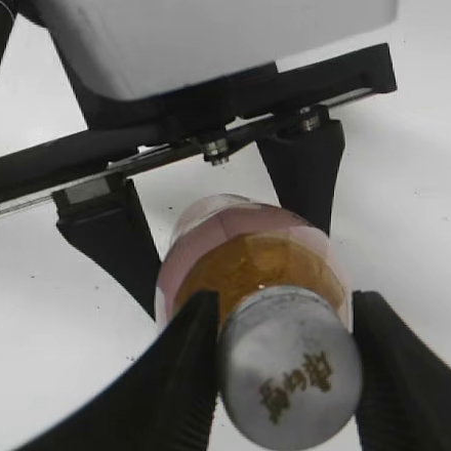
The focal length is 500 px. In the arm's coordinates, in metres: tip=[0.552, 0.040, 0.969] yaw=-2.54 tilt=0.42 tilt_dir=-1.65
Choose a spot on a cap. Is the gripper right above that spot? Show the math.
Cap: pixel (290, 381)
Going straight down, the gripper lands at: (287, 332)
Error right in the picture ≈ -0.007 m
Error up in the picture ≈ -0.001 m
Picture right, in the arm's axes = (cos(yaw), sin(yaw)) = (cos(-2.54), sin(-2.54)) = (-0.824, -0.566)
Picture up, in the arm's axes = (-sin(yaw), cos(yaw)) = (0.566, -0.824)
Move = error right · picture right + error up · picture up = -0.007 · (-0.824, -0.566) + (-0.001) · (0.566, -0.824) = (0.005, 0.005) m
Target = tip + move = (0.552, 0.040) + (0.005, 0.005) = (0.557, 0.045) m
Length of the move = √(0.005² + 0.005²) = 0.007 m
Lined up (within 0.02 m)? 0.007 < 0.02, so yes
